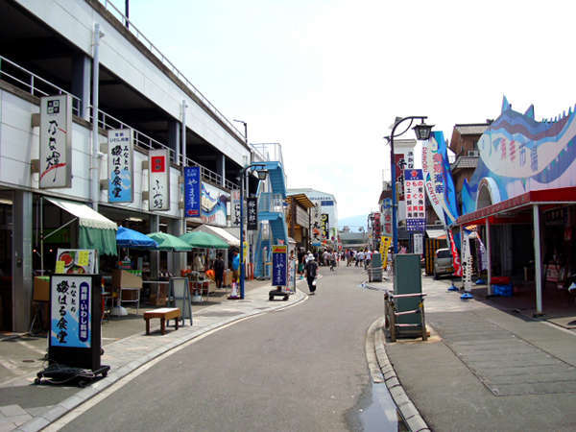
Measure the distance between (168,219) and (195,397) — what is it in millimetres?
16699

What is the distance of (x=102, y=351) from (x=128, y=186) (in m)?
8.66

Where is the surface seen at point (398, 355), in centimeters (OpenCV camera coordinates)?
(196, 247, 891)

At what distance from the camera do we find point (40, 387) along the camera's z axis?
721 centimetres

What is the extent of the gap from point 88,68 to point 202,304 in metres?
8.97

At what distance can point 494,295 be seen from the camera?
17.0 m

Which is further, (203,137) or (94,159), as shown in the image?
(203,137)

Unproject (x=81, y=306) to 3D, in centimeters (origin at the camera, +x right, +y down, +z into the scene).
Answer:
(-314, 138, 766)

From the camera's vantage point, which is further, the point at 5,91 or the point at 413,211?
the point at 413,211

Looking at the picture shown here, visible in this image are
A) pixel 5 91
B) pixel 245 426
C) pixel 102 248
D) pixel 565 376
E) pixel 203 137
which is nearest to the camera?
pixel 245 426

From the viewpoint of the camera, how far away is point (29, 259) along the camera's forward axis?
11.8 metres

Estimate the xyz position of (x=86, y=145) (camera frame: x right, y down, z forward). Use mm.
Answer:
(-5961, -2092, 14953)

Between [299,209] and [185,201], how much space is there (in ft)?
120

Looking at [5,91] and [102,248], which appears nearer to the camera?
[5,91]

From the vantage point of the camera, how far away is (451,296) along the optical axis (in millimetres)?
18906

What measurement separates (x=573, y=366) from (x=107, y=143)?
1391 centimetres

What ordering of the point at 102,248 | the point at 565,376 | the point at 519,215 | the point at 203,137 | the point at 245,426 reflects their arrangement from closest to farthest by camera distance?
the point at 245,426, the point at 565,376, the point at 102,248, the point at 519,215, the point at 203,137

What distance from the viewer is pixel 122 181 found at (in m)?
15.7

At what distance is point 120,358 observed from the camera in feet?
30.0

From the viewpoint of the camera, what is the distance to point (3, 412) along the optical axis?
603 centimetres

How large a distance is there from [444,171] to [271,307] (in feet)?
47.1

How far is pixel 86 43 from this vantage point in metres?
15.2

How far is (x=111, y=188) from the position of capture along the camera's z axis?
15.6 m
